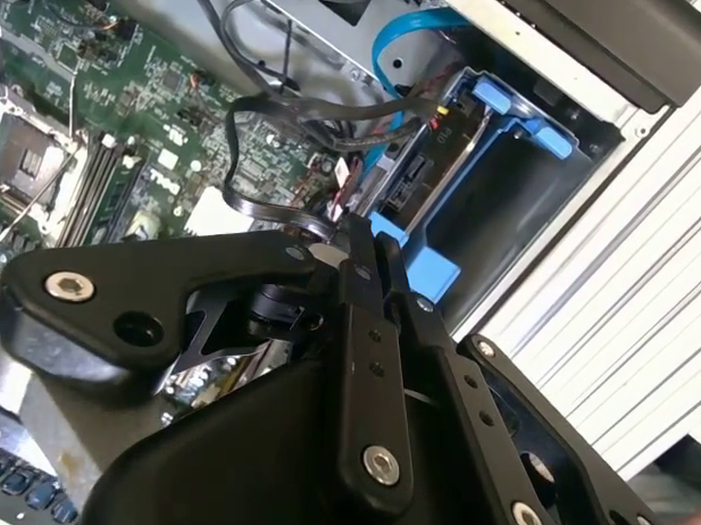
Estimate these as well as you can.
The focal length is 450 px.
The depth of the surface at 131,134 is 351 millimeters.
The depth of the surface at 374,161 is 255 millimeters.
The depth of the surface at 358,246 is 139 millimeters.
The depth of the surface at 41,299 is 66 millimeters.
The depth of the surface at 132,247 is 85 millimeters.
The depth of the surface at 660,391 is 384 millimeters.
